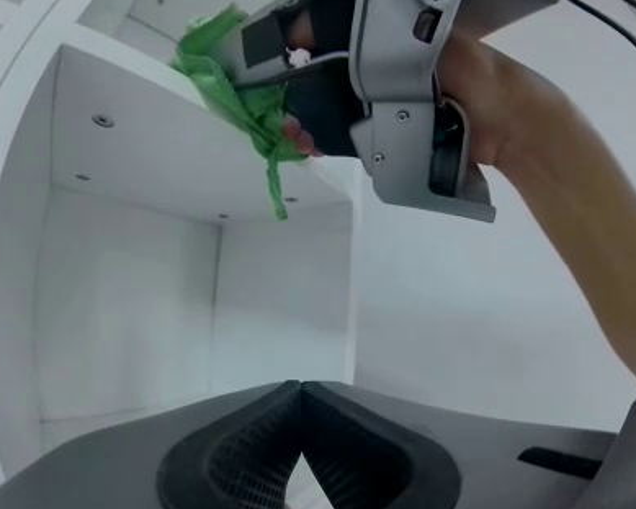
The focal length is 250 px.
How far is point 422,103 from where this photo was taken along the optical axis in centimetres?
10.8

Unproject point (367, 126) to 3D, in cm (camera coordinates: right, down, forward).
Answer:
(2.7, -6.9, 12.5)

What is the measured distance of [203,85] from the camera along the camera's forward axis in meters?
0.121

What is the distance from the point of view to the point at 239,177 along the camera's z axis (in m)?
0.212

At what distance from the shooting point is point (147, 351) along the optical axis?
0.285 meters

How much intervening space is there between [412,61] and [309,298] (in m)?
0.235

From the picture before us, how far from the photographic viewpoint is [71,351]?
0.203 meters

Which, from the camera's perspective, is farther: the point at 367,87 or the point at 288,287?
the point at 288,287

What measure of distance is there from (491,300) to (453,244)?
0.140 m

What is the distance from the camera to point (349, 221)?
0.262 m

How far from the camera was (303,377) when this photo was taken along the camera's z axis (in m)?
0.265

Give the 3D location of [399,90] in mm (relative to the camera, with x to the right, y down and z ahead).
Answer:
(41, -79, 106)

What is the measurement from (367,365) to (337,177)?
495mm

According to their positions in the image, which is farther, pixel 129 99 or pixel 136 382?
pixel 136 382

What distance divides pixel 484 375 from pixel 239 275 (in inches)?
20.20

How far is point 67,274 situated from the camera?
0.682ft

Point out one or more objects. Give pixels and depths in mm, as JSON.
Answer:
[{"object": "cloth", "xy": [231, 90], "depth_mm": 128}]

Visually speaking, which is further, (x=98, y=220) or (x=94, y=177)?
(x=98, y=220)
